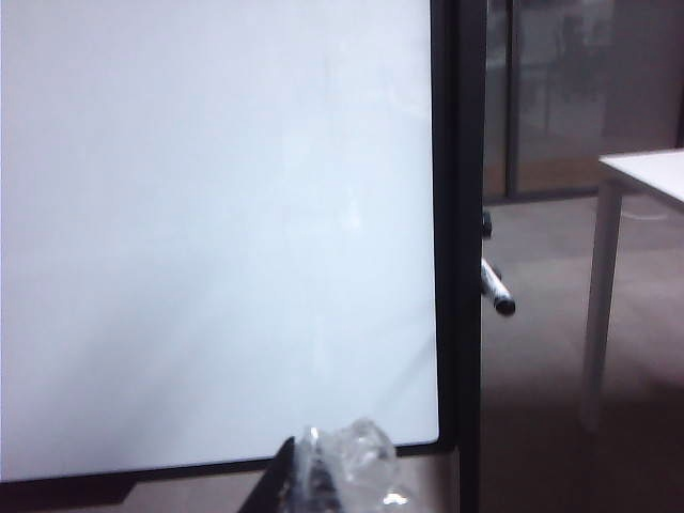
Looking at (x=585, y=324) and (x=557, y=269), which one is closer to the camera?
(x=585, y=324)

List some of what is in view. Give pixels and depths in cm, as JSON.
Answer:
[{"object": "white table", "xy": [641, 172], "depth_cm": 98.2}]

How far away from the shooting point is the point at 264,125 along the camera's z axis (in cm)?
37.3

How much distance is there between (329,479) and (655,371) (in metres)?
1.765

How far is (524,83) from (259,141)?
2724 mm

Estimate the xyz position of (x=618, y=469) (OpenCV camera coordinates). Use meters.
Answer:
(0.676, 0.537, 1.219)

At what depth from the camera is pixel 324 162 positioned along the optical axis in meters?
0.386

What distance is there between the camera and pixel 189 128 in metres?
0.370

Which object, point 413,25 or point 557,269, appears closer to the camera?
point 413,25

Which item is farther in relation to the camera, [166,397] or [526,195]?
[526,195]

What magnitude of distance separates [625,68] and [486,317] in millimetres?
1790

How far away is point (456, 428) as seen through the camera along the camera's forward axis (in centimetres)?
48.2

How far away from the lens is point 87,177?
37.9 cm

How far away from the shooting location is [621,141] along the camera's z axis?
2828 mm

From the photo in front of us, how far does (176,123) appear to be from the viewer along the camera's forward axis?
1.209 ft

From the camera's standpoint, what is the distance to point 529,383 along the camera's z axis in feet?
5.032

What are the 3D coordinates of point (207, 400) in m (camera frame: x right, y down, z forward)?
(-0.132, 0.137, 0.461)

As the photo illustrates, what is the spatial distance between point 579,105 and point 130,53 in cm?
290.8
